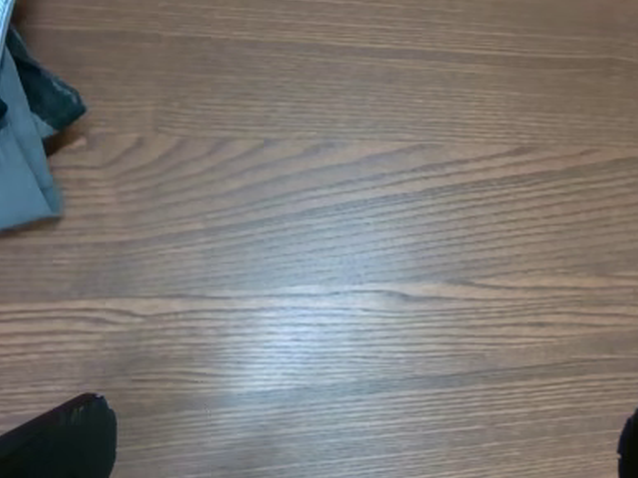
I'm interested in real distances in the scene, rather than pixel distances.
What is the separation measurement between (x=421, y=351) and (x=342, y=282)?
0.267 feet

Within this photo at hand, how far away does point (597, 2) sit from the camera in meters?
0.53

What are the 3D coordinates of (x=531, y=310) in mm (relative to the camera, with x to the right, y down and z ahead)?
(179, 60, 434)

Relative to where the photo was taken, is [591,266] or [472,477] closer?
[472,477]

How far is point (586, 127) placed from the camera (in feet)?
1.61

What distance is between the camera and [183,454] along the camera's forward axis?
1.201 feet

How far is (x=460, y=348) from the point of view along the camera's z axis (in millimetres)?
415

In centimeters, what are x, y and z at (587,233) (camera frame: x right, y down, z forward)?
(24.3, -0.5, 46.2)

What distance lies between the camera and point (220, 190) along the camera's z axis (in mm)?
415

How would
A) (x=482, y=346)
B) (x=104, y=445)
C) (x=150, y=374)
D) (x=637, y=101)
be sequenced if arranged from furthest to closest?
(x=637, y=101) → (x=482, y=346) → (x=150, y=374) → (x=104, y=445)

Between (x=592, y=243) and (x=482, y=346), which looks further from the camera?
(x=592, y=243)

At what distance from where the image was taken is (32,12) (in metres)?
0.43

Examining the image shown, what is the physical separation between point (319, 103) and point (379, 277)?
154mm

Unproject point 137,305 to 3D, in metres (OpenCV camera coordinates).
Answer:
(-0.124, 0.046, 0.385)

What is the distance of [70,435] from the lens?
0.09 metres

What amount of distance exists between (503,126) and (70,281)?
37.4 cm

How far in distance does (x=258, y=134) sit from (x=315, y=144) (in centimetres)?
4.6

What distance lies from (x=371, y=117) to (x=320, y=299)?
0.16m

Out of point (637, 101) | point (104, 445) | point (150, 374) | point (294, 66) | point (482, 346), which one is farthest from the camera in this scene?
point (637, 101)

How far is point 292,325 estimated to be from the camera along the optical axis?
0.40 metres

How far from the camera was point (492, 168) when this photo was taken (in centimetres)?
46.0

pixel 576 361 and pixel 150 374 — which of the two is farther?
pixel 576 361

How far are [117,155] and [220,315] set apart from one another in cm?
14.0
